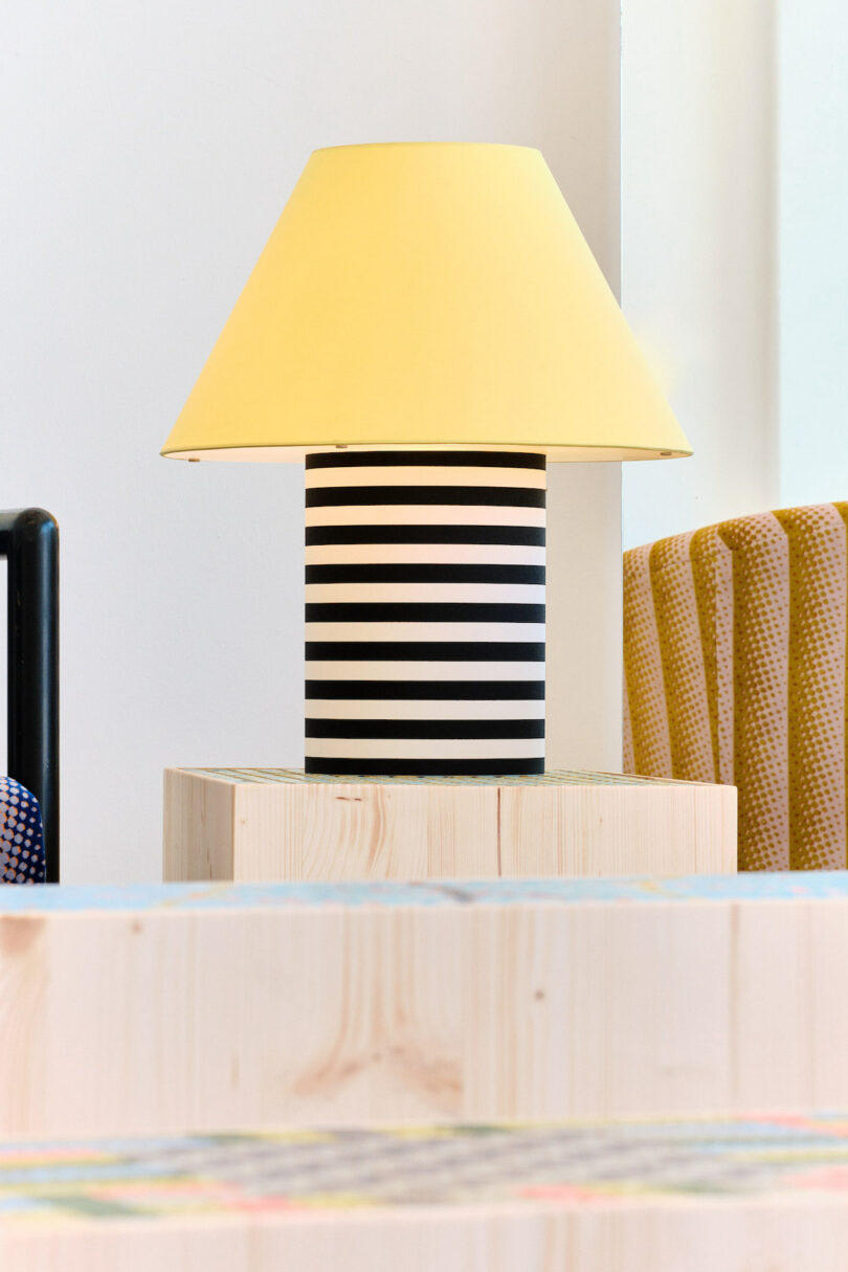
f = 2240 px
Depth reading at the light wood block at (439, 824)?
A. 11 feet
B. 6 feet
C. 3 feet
B. 6 feet
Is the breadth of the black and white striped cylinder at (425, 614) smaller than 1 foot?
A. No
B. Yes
B. Yes
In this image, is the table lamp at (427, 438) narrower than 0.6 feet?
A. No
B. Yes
A. No
